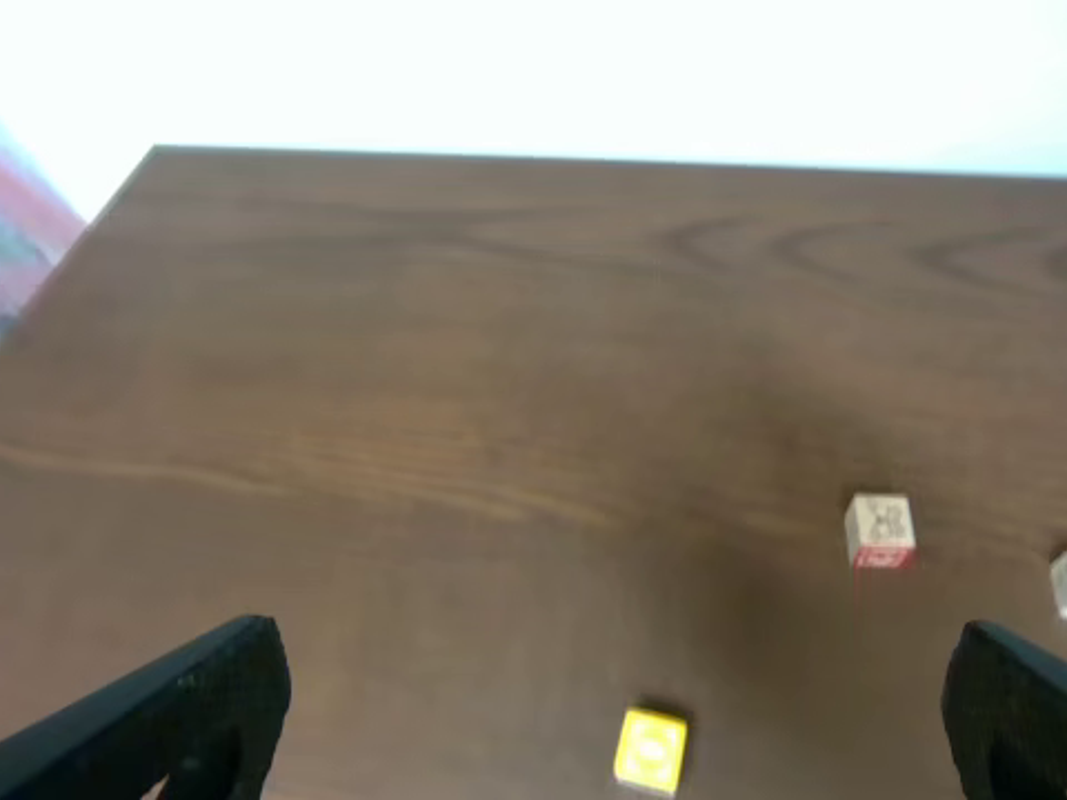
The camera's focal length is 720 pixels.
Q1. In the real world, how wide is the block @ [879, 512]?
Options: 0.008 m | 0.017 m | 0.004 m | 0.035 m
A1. 0.035 m

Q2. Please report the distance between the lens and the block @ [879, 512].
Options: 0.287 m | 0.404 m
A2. 0.404 m

